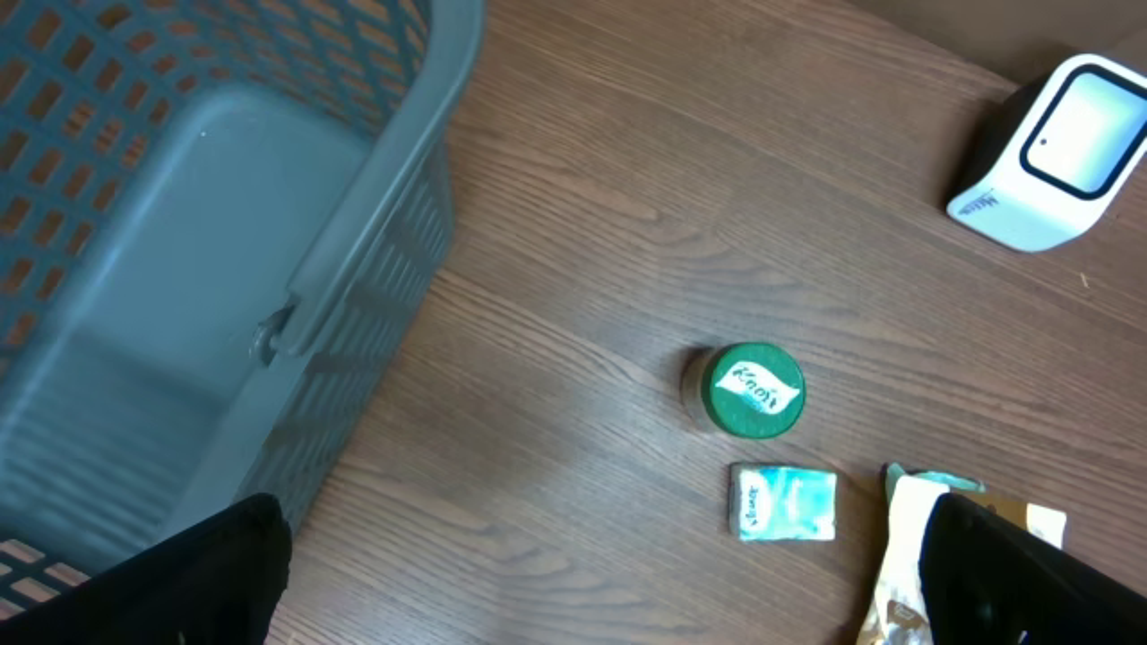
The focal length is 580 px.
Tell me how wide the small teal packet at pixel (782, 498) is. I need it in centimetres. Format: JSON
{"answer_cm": 5.4}
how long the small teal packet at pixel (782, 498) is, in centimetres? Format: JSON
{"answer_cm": 7.8}
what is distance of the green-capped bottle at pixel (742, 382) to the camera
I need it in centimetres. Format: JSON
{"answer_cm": 38.8}
